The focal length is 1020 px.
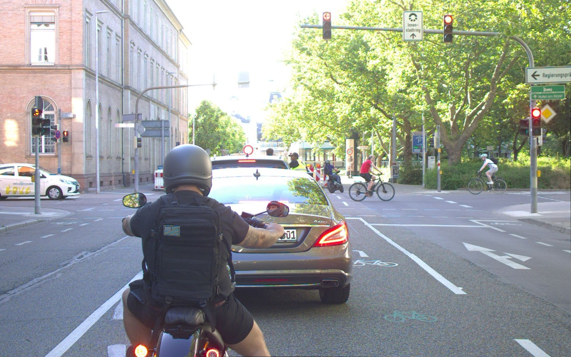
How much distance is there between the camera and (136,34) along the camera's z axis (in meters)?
60.7

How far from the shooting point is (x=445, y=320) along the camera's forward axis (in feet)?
32.2

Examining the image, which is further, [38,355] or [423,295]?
[423,295]

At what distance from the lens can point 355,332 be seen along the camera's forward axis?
9.20 m

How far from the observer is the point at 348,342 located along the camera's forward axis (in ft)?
28.2

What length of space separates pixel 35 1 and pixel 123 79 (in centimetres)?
1012

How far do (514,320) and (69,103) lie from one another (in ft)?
134

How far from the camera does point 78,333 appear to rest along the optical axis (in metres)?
9.33

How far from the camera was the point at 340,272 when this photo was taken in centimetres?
980

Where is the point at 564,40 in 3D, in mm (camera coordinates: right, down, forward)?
(13768, -6533, 49905)

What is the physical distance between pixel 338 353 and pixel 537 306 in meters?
3.57

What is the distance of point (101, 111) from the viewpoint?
51.1 metres

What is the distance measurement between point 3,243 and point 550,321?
1274 centimetres

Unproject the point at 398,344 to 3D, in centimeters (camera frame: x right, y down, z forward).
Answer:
(97, 142, 858)

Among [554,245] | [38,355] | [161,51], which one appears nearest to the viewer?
[38,355]

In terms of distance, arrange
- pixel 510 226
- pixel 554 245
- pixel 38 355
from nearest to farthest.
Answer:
pixel 38 355, pixel 554 245, pixel 510 226

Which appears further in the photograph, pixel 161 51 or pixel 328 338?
pixel 161 51

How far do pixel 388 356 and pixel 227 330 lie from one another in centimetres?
323

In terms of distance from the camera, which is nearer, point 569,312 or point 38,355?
point 38,355

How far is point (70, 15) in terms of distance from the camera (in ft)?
158

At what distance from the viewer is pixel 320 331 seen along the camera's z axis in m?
9.19

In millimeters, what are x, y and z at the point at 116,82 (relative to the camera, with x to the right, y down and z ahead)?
(-9013, -4955, 54964)

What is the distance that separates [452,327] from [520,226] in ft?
53.9
